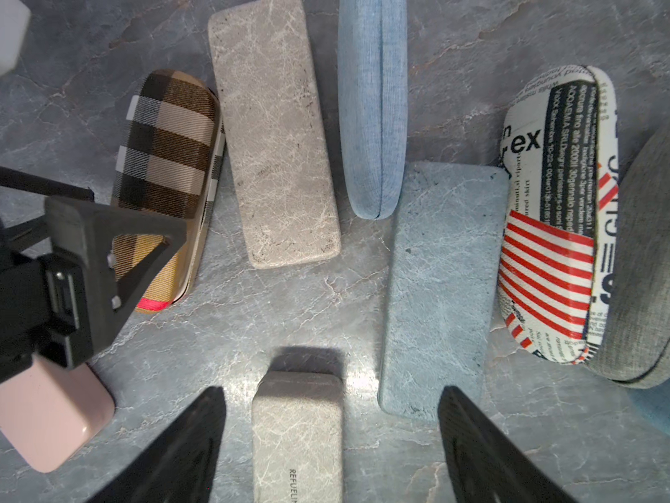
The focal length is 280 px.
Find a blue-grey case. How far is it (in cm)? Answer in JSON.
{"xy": [442, 283], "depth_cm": 18.4}
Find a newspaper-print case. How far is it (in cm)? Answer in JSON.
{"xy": [555, 217], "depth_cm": 15.8}
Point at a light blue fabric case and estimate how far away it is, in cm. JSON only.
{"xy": [372, 104], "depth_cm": 15.6}
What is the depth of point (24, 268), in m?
0.11
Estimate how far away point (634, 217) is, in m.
0.17
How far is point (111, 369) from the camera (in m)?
0.25
